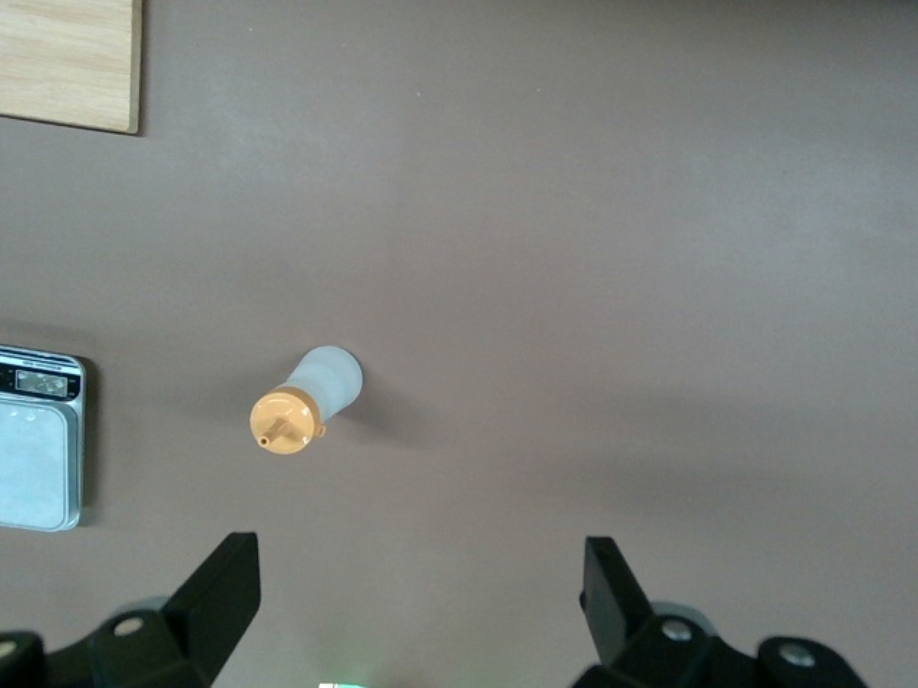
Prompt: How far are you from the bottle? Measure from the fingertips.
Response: approximately 30.8 centimetres

